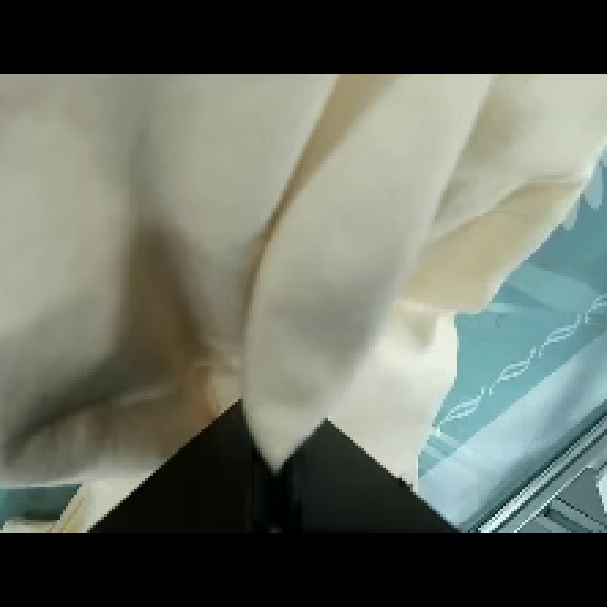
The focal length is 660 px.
Q1. For this image, determine the depth of the point at [436, 447]. Round it.
A1. Close to 0.30 m.

Q2. what's the gap in depth from the point at [591, 247] to the point at [591, 479]
Round it.
A2. The gap is 0.06 m.

Q3. Say which is more distant from the camera: the point at [31, 504] or the point at [561, 436].
A3. Farther: the point at [561, 436]

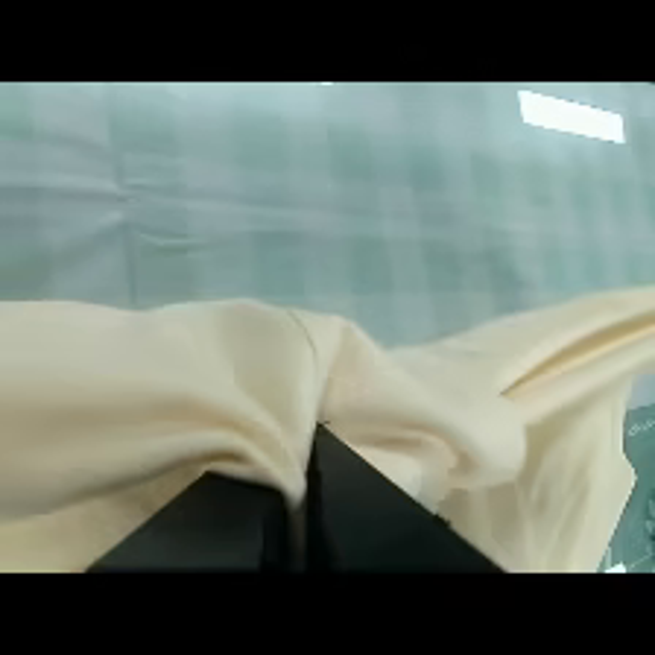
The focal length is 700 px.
Q4. For this image, determine the depth of the point at [495, 250]. Round it.
A4. Close to 0.55 m.

Q5. what's the gap in depth from the point at [270, 138] to the point at [638, 454]
Round it.
A5. The gap is 0.21 m.

Q6. Say which is more distant from the camera: the point at [404, 337] or the point at [483, 106].
A6. Farther: the point at [483, 106]

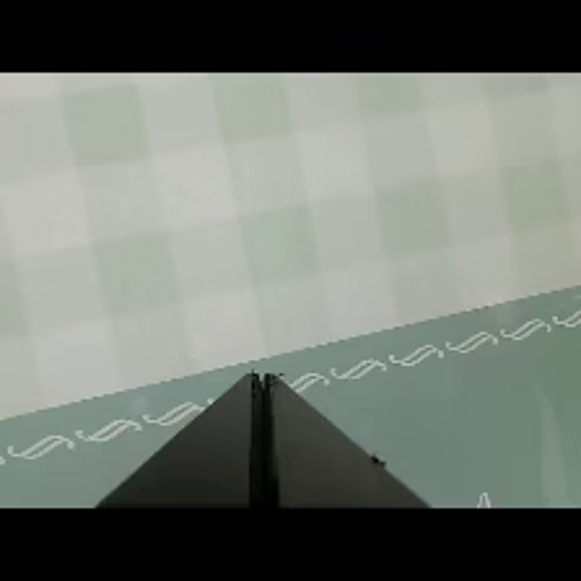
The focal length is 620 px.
Q7. For this image, determine the depth of the point at [569, 252]. Round it.
A7. Close to 0.37 m.

Q8. Say which is more distant from the camera: the point at [79, 281] or the point at [569, 367].
A8. Farther: the point at [569, 367]

